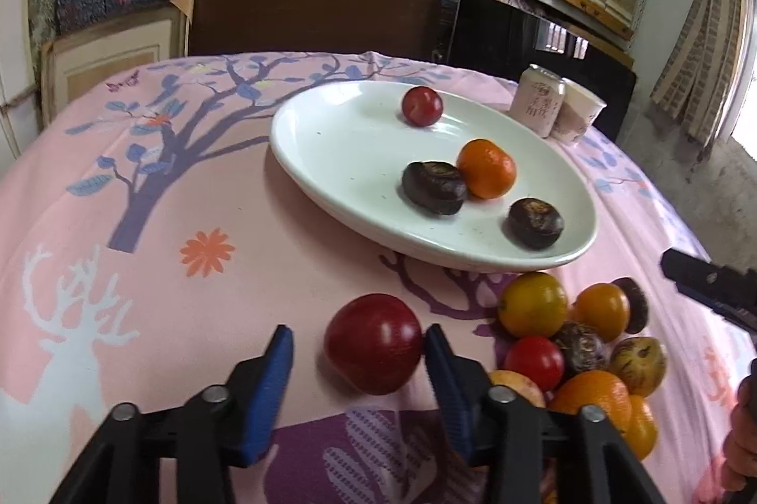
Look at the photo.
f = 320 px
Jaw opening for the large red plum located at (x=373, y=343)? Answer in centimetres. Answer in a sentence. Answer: The large red plum located at (x=373, y=343) measures 3.7 cm across.
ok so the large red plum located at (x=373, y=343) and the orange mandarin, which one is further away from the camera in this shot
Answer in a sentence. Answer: Out of the large red plum located at (x=373, y=343) and the orange mandarin, the one further from the camera is the orange mandarin.
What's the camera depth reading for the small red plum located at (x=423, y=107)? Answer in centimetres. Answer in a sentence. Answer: The z-distance from the camera to the small red plum located at (x=423, y=107) is 28.0 cm.
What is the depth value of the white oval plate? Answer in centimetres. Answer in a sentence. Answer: The distance between the lens and the white oval plate is 25.0 cm.
